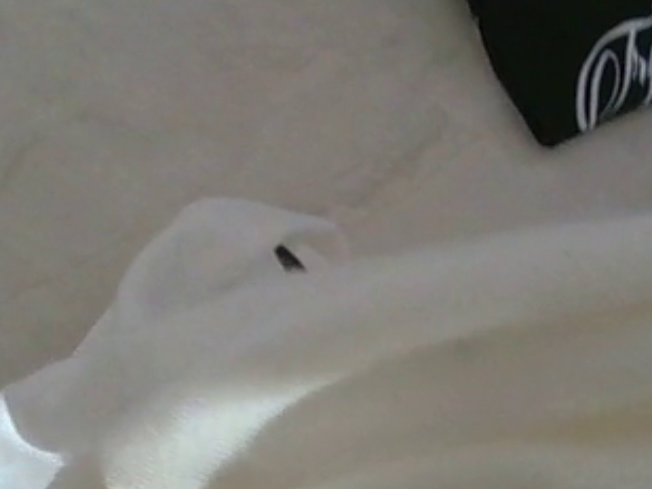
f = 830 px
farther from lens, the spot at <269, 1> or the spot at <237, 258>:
spot at <269, 1>
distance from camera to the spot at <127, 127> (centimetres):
38.9
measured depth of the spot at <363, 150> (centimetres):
42.7
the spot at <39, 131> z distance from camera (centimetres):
37.3
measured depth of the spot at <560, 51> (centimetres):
45.7
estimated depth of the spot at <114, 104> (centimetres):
39.3
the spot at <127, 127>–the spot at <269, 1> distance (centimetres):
11.9
